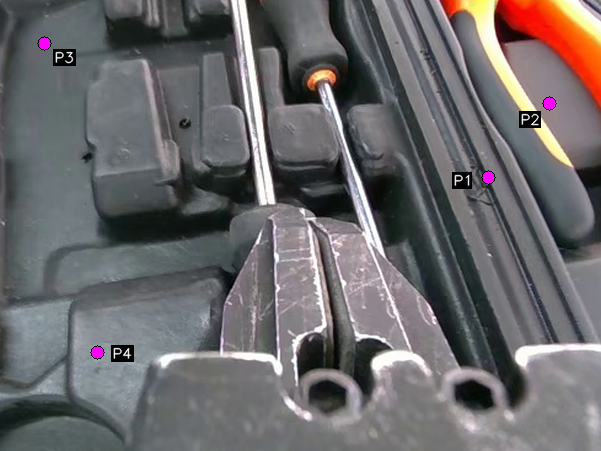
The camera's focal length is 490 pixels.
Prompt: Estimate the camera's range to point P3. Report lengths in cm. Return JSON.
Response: {"value_cm": 16.0}

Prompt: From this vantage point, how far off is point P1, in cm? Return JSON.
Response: {"value_cm": 12.0}

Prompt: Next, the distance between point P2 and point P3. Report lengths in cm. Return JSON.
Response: {"value_cm": 16.3}

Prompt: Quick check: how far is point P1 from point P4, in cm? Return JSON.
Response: {"value_cm": 9.8}

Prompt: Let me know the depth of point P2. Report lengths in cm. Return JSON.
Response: {"value_cm": 14.4}

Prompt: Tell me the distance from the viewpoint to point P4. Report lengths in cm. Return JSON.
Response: {"value_cm": 9.9}

